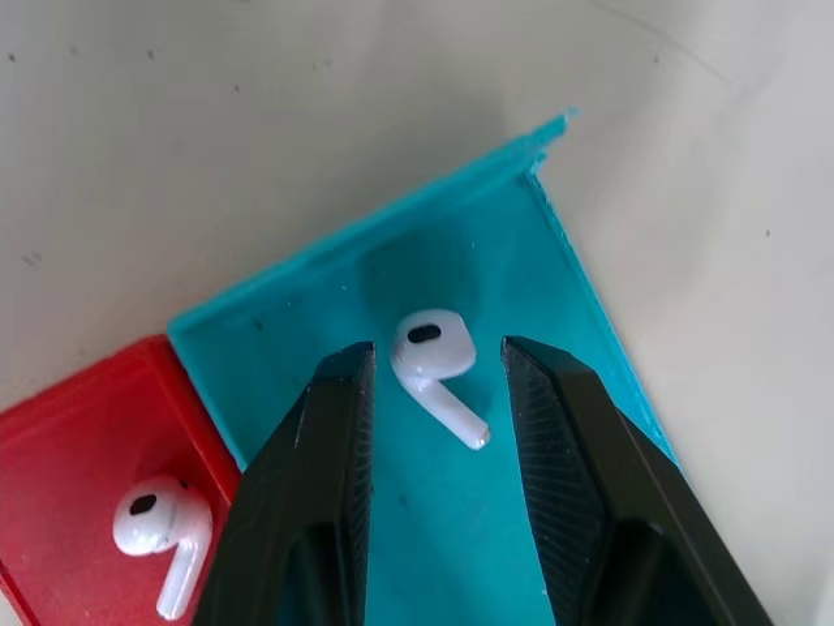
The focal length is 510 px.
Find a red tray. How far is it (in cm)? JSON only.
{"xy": [50, 527], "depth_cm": 10.9}
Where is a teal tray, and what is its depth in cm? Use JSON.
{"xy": [473, 244], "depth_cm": 11.6}
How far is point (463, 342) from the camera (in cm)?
10.4
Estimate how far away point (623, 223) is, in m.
0.123
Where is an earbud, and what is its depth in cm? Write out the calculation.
Position in the image: (160, 515)
Edges: (137, 484), (196, 580)
Span in the image = √((196 − 137)² + (580 − 484)²) = 113 px
True span ≈ 2.3 cm
Distance from the camera = focal length × true span / span in the image = 510 × 2.3 / 113 = 10.4 cm
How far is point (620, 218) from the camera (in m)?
0.123
